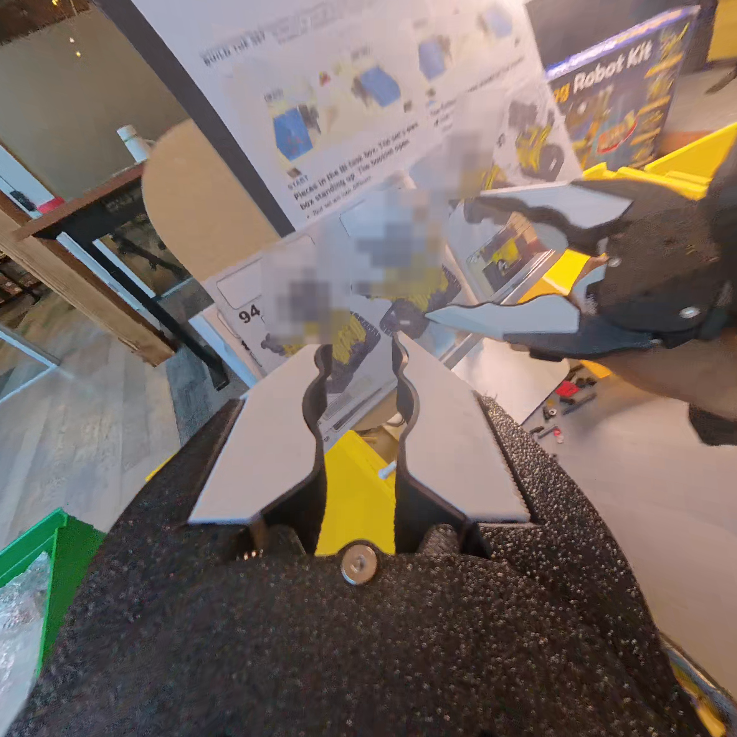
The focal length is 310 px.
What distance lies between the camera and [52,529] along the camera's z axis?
0.399 m

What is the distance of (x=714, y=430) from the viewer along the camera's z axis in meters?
0.204

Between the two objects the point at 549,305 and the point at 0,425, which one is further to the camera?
the point at 0,425

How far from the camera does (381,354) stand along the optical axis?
0.239m

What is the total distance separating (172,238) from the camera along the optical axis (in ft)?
0.600

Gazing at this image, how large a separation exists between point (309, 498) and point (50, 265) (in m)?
2.505

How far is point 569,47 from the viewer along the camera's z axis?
0.448m

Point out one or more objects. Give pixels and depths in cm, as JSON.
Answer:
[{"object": "green bin", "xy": [55, 557], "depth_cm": 34.5}, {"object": "booklet", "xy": [247, 295], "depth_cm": 19.5}, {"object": "boxed building kit", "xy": [622, 88], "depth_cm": 45.5}, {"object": "yellow bin", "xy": [359, 498], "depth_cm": 37.1}]

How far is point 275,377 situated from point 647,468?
36.3 centimetres

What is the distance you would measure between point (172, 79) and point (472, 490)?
0.844 feet

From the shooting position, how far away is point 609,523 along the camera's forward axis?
277 mm

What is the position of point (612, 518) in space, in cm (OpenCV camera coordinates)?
(21.9, 13.5, 27.8)

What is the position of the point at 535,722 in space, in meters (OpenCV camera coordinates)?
(0.020, 0.043, 0.037)

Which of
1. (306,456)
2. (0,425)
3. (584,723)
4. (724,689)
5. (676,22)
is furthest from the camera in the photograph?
(0,425)

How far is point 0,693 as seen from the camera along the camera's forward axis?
28.0cm

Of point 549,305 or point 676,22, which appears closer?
point 549,305

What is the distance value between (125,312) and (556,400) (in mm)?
2498

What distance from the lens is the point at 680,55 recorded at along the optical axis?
438 millimetres
